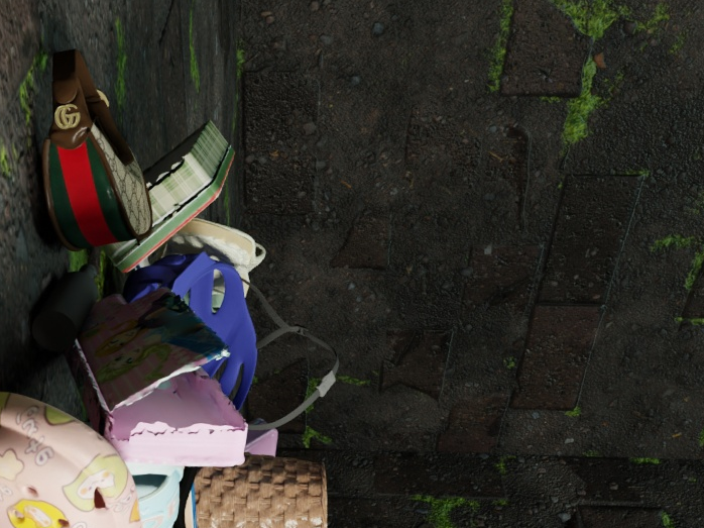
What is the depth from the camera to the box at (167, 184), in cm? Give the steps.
Edge pixels: (105, 254), (229, 144)
Actual span across the line of sight ≈ 15.1 cm
Span in the image = √((229 − 105)² + (254 − 144)²) = 166 px
Focal length ≈ 930 px
Depth = focal length × actual span ÷ span in the image = 930 × 15.1 ÷ 166 = 84.6 cm
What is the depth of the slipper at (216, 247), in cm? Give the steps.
Edge pixels: (180, 230), (256, 266)
Actual span across the line of sight ≈ 8.7 cm
Span in the image = √((256 − 180)² + (266 − 230)²) = 84 px
Depth = focal length × actual span ÷ span in the image = 930 × 8.7 ÷ 84 = 96.3 cm
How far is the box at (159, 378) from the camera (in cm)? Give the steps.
Edge pixels: (158, 288), (158, 465)
Actual span across the line of sight ≈ 11.5 cm
Span in the image = 465 − 288 = 177 px
Depth = focal length × actual span ÷ span in the image = 930 × 11.5 ÷ 177 = 60.4 cm
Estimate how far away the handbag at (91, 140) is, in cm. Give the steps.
Edge pixels: (64, 50), (106, 246)
Actual span across the line of sight ≈ 14.4 cm
Span in the image = √((106 − 64)² + (246 − 50)²) = 200 px
Depth = focal length × actual span ÷ span in the image = 930 × 14.4 ÷ 200 = 67.0 cm
